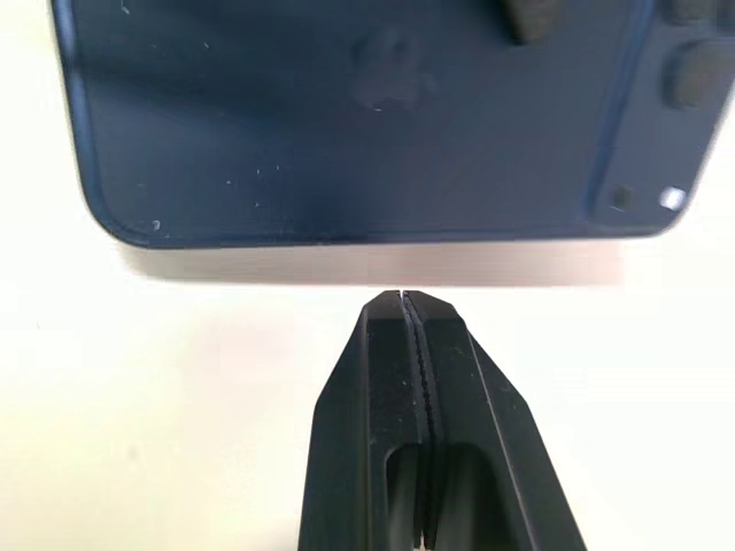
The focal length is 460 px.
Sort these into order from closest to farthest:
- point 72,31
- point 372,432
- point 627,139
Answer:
point 372,432 → point 72,31 → point 627,139

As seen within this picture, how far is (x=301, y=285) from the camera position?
0.439 feet

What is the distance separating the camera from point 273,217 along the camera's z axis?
118 mm

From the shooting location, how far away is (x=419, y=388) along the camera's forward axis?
0.064 meters

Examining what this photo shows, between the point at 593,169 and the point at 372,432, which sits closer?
the point at 372,432

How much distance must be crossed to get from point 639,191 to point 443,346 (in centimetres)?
10.7

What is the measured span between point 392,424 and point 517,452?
0.053ft

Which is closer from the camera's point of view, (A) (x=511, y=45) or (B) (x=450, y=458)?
(B) (x=450, y=458)

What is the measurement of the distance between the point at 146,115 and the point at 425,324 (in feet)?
0.267

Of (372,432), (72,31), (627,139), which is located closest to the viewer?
(372,432)

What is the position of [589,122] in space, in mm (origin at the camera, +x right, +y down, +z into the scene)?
(64, -43, 126)

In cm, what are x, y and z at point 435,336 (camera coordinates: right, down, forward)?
(1.2, 1.0, 7.3)

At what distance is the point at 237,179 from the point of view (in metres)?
0.113

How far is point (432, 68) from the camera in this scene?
11.0cm

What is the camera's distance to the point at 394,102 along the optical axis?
112 mm

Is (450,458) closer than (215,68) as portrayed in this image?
Yes

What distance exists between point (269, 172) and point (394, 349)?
64mm

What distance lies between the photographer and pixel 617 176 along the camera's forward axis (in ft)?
0.445

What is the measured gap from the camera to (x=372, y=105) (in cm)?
11.1

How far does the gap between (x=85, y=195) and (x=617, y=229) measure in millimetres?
153

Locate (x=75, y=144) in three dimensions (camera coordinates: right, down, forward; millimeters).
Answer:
(-67, -31, 105)

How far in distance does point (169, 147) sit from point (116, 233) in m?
0.026

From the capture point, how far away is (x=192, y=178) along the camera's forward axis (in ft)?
0.364
